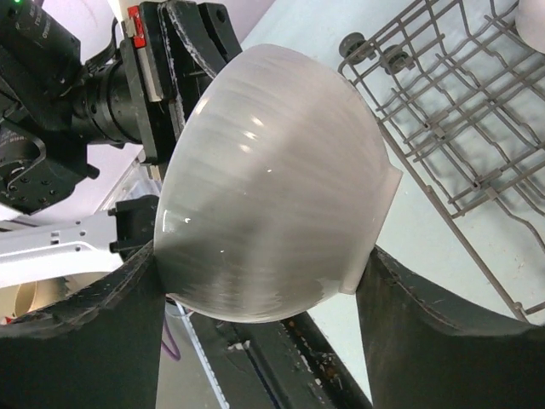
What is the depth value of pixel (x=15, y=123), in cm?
About 23.9 cm
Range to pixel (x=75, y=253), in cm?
About 39.0 cm
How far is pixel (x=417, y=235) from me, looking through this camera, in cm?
About 37.5 cm
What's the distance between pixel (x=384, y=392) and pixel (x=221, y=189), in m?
About 0.076 m
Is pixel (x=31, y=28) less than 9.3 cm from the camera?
Nope
